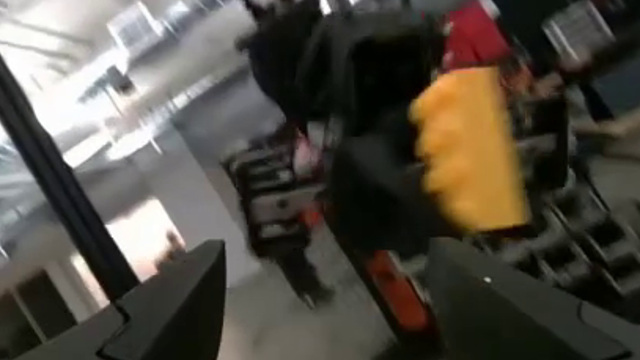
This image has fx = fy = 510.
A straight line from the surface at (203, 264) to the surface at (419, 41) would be 0.221 m long.
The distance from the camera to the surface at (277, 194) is 0.272 m.
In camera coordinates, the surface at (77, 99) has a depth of 4.141 m.
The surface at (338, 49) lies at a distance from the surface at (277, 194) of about 0.090 m.
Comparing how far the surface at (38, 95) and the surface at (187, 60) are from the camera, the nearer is the surface at (38, 95).
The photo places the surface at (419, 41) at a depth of 0.277 m.
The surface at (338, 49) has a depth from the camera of 0.290 m.
